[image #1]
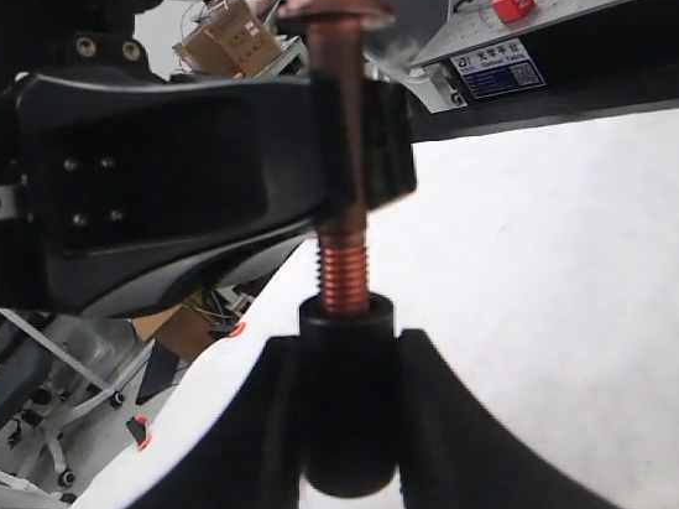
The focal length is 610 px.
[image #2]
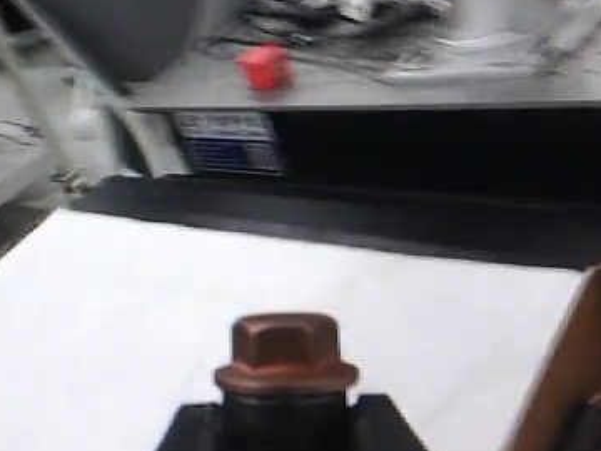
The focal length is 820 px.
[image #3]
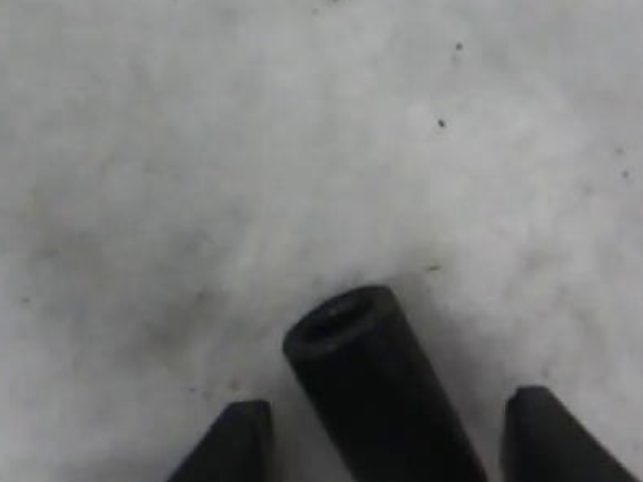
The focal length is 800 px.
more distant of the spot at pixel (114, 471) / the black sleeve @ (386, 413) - The spot at pixel (114, 471)
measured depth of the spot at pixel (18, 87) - 12 centimeters
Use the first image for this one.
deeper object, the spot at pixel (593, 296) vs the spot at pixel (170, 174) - The spot at pixel (593, 296)
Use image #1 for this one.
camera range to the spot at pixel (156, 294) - 14 centimeters
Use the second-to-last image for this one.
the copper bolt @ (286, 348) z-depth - 11 centimeters
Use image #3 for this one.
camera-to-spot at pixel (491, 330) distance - 13 centimeters
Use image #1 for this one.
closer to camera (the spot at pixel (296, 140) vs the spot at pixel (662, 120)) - The spot at pixel (296, 140)
